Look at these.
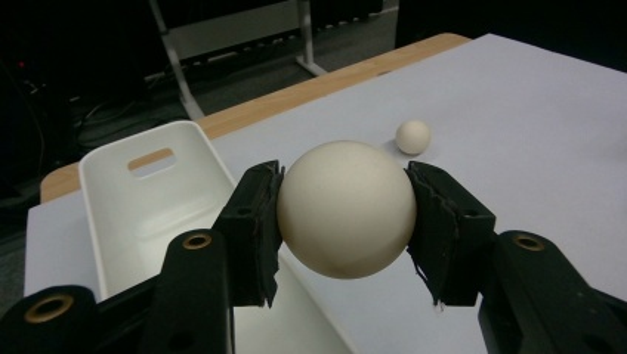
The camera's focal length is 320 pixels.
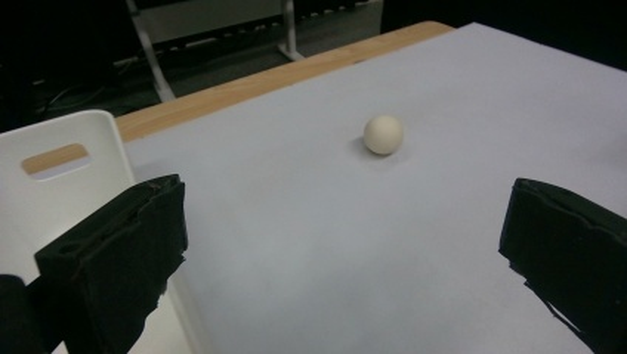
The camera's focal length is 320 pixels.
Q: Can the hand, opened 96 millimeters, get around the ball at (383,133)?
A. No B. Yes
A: B
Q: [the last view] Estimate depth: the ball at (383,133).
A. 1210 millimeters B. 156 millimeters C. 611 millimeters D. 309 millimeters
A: D
